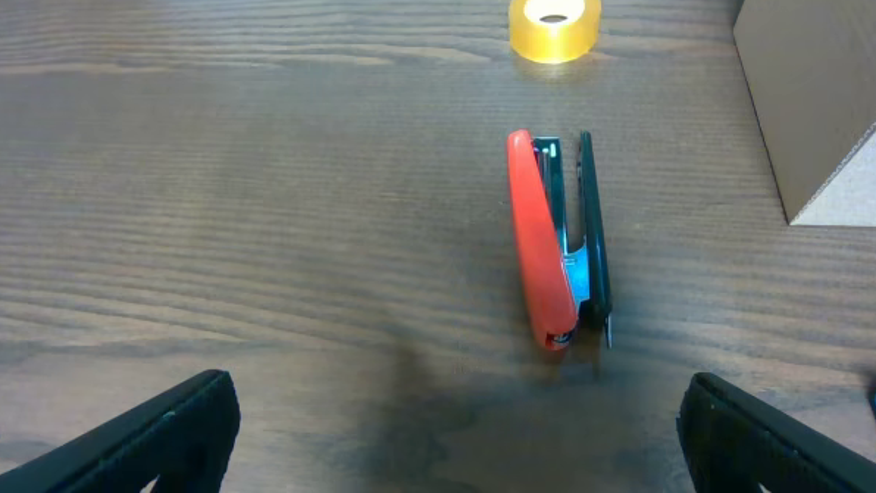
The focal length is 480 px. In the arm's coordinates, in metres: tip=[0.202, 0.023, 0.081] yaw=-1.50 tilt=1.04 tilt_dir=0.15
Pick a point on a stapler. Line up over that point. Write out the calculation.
Stapler: at (566, 289)
Where the gripper would land: (481, 460)
Gap right in the picture ≈ 0.034 m
Gap up in the picture ≈ 0.055 m
Picture right, in the arm's axes = (cos(yaw), sin(yaw)) = (cos(-1.50), sin(-1.50)) = (0.071, -0.997)
Picture up, in the arm's axes = (-sin(yaw), cos(yaw)) = (0.997, 0.071)
Move = gap right * picture right + gap up * picture up = 0.034 * (0.071, -0.997) + 0.055 * (0.997, 0.071) = (0.057, -0.030) m
New position = tip + move = (0.202, 0.023) + (0.057, -0.030) = (0.259, -0.007) m
Length of the move = sqrt(0.057^2 + (-0.030)^2) = 0.064 m
Already lined up (within 0.02 m)? 0.064 >= 0.02, so no
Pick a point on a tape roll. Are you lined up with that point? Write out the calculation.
Tape roll: at (557, 6)
Where the gripper would land: (481, 460)
Gap right in the picture ≈ 0.050 m
Gap up in the picture ≈ 0.236 m
Picture right, in the arm's axes = (cos(yaw), sin(yaw)) = (cos(-1.50), sin(-1.50)) = (0.071, -0.997)
Picture up, in the arm's axes = (-sin(yaw), cos(yaw)) = (0.997, 0.071)
Move = gap right * picture right + gap up * picture up = 0.050 * (0.071, -0.997) + 0.236 * (0.997, 0.071) = (0.239, -0.033) m
New position = tip + move = (0.202, 0.023) + (0.239, -0.033) = (0.441, -0.010) m
Length of the move = sqrt(0.239^2 + (-0.033)^2) = 0.241 m
Lined up (within 0.02 m)? 0.241 >= 0.02, so no
